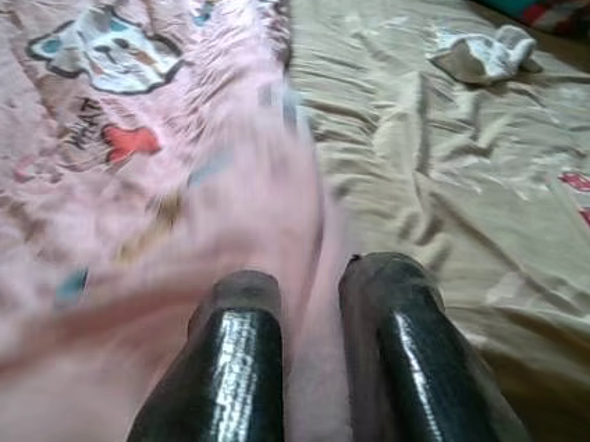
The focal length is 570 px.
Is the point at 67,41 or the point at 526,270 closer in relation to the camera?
the point at 526,270

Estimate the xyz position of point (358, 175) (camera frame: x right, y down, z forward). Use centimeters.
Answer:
(6.8, -4.8, 61.5)

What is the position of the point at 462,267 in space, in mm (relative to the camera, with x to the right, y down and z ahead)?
(160, 45, 538)

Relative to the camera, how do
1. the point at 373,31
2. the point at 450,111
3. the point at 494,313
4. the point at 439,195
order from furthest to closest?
the point at 373,31 > the point at 450,111 > the point at 439,195 > the point at 494,313

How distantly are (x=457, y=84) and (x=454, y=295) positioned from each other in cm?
44.1

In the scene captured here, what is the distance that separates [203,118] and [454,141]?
32.7 cm

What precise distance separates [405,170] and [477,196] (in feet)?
0.280

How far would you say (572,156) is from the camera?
0.752 m

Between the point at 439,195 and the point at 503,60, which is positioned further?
the point at 503,60

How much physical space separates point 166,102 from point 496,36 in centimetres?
59.2

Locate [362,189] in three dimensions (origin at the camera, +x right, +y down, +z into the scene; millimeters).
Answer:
(70, -32, 598)

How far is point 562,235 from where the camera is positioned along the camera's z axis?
60.5 centimetres

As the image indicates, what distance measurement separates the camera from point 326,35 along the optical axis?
0.867 m

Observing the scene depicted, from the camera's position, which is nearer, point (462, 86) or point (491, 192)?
point (491, 192)

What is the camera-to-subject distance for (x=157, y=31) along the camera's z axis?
2.339ft

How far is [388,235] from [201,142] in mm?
203

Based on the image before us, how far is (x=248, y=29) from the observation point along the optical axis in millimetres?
723

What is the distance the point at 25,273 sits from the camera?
0.401 meters

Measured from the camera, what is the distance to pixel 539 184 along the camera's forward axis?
0.679 metres

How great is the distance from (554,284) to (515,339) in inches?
3.26

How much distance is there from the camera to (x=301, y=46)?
0.823m

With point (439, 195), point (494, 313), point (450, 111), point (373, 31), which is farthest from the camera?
point (373, 31)

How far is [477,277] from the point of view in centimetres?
53.2
